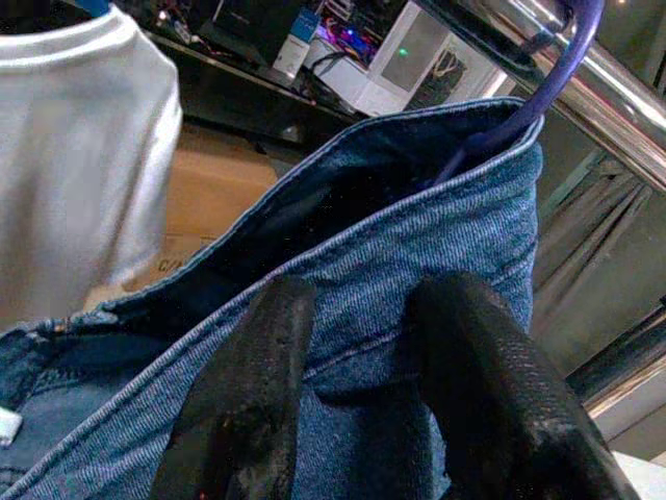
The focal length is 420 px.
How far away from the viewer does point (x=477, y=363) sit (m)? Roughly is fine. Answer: around 0.07 m
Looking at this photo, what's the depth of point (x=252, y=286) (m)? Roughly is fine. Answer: around 0.10 m
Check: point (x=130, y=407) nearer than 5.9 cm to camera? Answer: no
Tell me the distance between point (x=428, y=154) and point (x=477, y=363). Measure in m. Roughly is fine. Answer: around 0.08 m
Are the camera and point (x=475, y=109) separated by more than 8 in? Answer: no
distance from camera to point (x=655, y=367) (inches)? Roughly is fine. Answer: around 8 in
